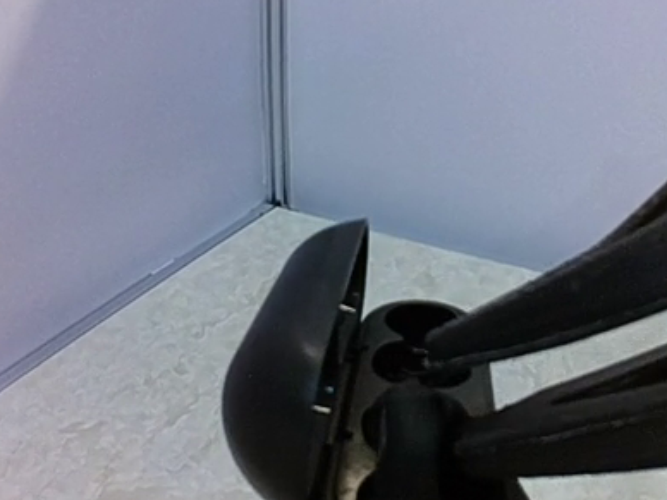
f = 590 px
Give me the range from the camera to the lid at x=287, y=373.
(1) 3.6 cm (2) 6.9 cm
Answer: (2)
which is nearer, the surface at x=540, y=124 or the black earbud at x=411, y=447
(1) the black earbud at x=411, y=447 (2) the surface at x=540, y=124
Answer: (1)
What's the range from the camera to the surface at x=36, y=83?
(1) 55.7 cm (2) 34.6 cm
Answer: (1)
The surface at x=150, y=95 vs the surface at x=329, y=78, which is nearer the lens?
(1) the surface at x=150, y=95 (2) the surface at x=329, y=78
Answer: (1)
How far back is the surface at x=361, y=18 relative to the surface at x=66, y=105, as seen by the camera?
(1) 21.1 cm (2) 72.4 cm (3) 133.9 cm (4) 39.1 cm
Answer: (1)
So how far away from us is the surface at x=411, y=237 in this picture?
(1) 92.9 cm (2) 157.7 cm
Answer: (1)
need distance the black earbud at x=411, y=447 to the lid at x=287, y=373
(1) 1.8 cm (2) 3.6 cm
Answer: (1)
